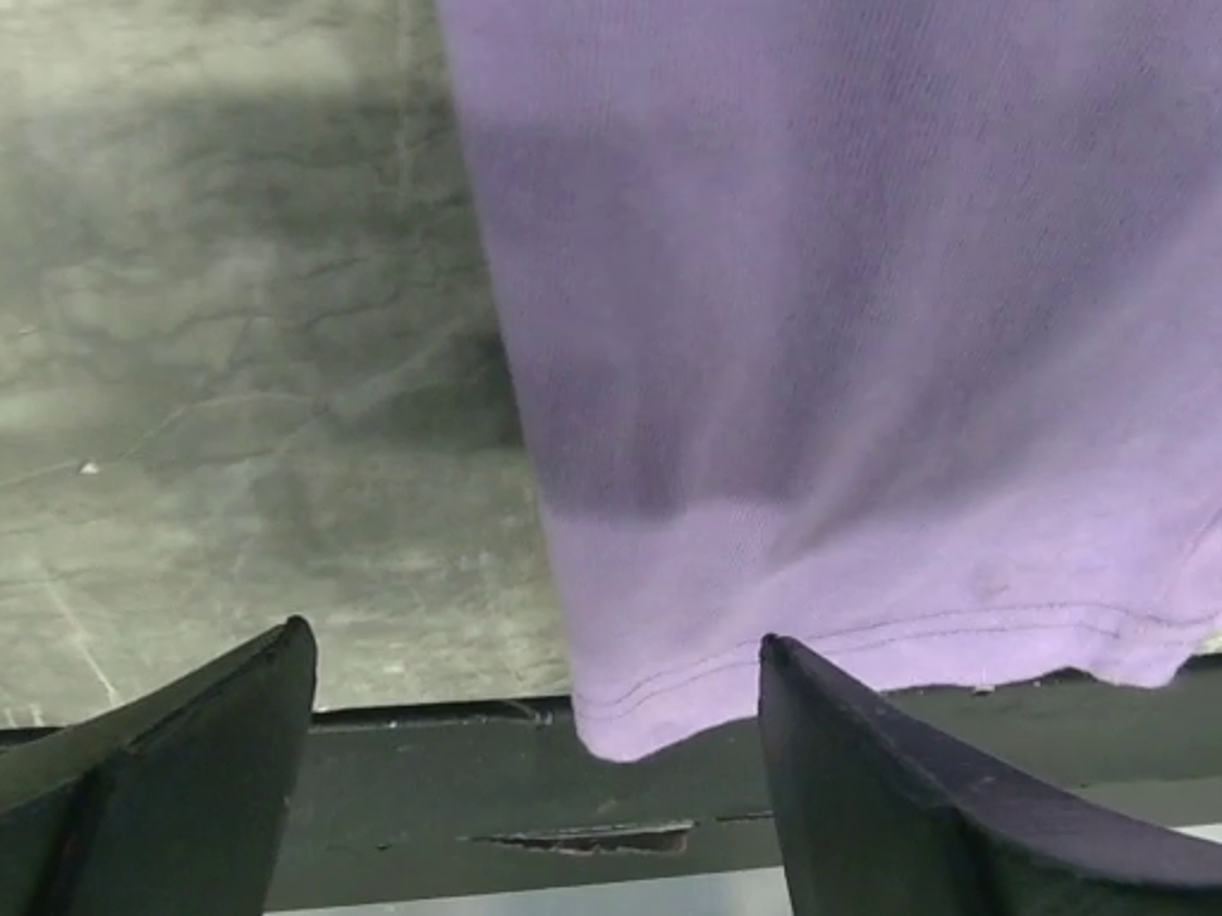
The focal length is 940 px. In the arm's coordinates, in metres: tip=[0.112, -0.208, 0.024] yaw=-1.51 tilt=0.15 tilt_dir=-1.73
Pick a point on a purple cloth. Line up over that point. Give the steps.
Purple cloth: pixel (917, 276)
Where the gripper would land: (521, 555)
Offset right in the picture ~ 0.051 m
Offset up in the picture ~ 0.058 m
Picture right, in the arm's axes = (cos(yaw), sin(yaw)) = (cos(-1.51), sin(-1.51)) = (0.061, -0.998)
Picture up, in the arm's axes = (-sin(yaw), cos(yaw)) = (0.998, 0.061)
Move = offset right * picture right + offset up * picture up = 0.051 * (0.061, -0.998) + 0.058 * (0.998, 0.061) = (0.061, -0.047) m
Target = tip + move = (0.112, -0.208) + (0.061, -0.047) = (0.173, -0.255) m
Length of the move = sqrt(0.061**2 + (-0.047)**2) = 0.077 m
Lined up already (within 0.02 m)? 0.077 >= 0.02, so no
